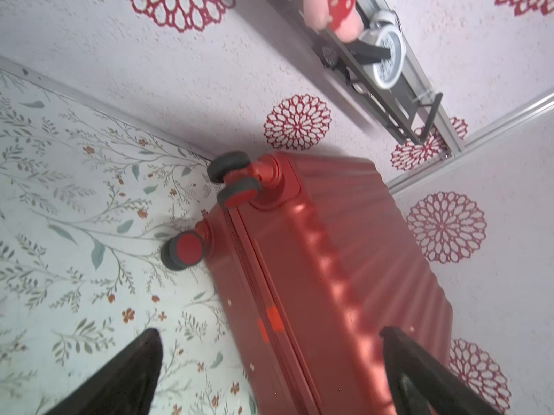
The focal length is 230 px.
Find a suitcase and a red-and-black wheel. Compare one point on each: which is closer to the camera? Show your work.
Suitcase: at (305, 241), depth ~ 26.8 cm
Red-and-black wheel: at (184, 249), depth ~ 35.1 cm
Compare the depths: 26.8 < 35.1
Answer: suitcase
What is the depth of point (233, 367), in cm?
37.8
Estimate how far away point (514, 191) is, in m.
0.603
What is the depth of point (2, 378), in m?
0.229
